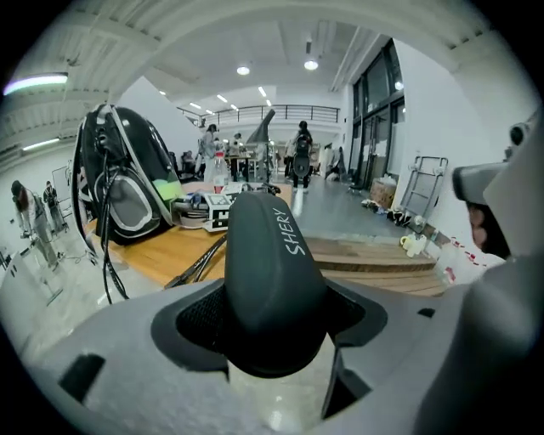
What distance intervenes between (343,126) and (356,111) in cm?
81.2

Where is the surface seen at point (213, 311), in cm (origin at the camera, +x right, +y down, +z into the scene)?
(-4.1, 6.9, 7.7)

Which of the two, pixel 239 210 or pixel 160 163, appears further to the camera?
pixel 160 163

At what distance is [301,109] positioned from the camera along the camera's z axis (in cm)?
457.2

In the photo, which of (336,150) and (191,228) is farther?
(336,150)

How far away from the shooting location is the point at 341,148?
4.538 metres

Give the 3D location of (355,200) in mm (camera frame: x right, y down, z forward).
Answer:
(1803, -325, 2438)

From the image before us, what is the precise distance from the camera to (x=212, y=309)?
76mm

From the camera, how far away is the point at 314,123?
15.692 ft

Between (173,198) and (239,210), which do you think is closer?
(239,210)

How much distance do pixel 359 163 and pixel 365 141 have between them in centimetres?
77.9

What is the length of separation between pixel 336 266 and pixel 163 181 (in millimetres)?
1256

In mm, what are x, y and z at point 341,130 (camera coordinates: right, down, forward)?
(3037, -3708, 4541)

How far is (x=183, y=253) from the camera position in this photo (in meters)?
0.254

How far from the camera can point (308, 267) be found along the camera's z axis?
8.7 cm

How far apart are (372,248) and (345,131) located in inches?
206.11

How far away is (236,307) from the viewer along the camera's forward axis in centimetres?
7.4

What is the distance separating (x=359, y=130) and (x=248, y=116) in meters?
4.584

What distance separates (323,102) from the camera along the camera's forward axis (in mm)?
4229

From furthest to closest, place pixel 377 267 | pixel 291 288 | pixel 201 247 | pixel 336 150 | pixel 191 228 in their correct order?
pixel 336 150
pixel 377 267
pixel 191 228
pixel 201 247
pixel 291 288

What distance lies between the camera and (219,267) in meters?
0.227

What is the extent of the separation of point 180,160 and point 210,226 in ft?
16.100

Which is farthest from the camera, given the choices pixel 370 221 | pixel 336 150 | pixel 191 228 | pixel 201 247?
pixel 336 150
